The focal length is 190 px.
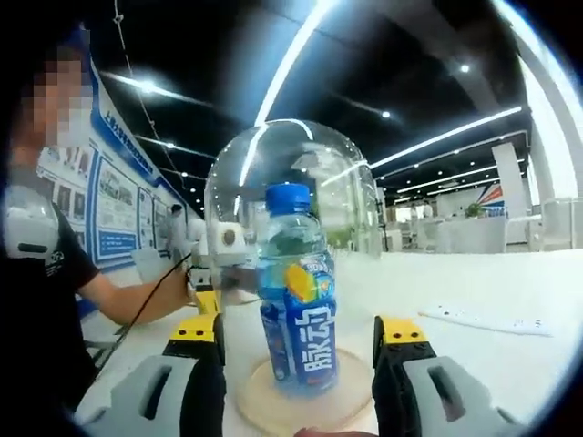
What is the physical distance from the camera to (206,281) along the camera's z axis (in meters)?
0.203

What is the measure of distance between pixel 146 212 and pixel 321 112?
344.6cm

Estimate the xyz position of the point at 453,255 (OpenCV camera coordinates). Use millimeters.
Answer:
(740, 154, 703)

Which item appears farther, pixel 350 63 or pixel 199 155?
pixel 199 155

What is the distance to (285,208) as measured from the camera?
0.506ft

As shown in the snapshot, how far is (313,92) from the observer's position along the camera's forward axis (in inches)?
90.37

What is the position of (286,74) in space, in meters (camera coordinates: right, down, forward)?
(-0.141, -1.630, 1.638)

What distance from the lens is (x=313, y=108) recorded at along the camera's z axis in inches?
104.49

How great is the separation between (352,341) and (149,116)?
3.533 metres

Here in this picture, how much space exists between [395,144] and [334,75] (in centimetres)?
217.8

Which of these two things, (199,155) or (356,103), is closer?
(356,103)

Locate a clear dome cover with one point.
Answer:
(291,164)

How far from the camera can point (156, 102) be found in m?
1.789

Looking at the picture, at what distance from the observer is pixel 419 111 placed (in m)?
2.379

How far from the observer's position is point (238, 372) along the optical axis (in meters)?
0.197

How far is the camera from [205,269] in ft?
0.751

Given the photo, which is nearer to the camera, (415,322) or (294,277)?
(294,277)

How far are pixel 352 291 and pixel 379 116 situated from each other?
3205mm
